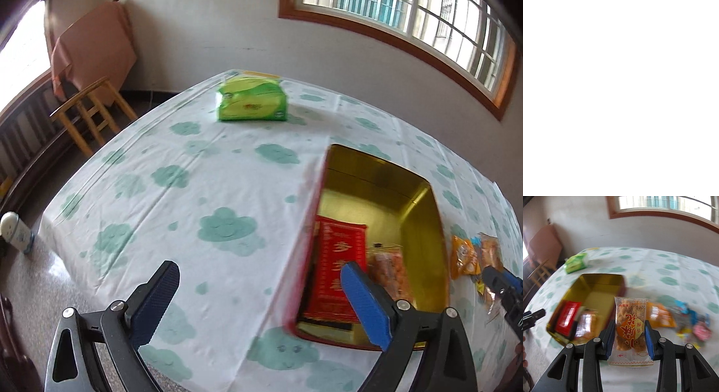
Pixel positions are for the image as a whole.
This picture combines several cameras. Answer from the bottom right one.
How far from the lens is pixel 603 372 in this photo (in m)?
0.146

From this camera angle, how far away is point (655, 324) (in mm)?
195

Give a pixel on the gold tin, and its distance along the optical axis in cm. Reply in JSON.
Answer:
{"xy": [592, 288], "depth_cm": 33.0}

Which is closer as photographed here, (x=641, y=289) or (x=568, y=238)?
(x=641, y=289)

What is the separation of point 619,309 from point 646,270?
280 mm

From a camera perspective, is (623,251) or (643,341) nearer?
(643,341)

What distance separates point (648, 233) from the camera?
3.064ft

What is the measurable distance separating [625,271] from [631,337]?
12.02 inches

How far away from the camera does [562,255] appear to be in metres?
1.996

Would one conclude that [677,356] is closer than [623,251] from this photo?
Yes

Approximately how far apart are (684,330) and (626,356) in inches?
6.06

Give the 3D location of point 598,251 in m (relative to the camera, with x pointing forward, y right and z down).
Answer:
(0.599, -0.165, -0.302)

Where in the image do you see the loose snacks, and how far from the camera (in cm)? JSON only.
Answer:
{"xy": [678, 318], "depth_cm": 17.4}

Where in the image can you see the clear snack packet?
(631, 327)

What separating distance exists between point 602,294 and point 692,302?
28.8 cm

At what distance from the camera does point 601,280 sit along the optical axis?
0.319 metres

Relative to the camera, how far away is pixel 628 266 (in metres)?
0.386

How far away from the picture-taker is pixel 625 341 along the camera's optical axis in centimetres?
9.8

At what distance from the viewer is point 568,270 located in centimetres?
44.1

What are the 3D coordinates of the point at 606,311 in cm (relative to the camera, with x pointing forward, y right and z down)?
(25.3, -3.9, 4.9)
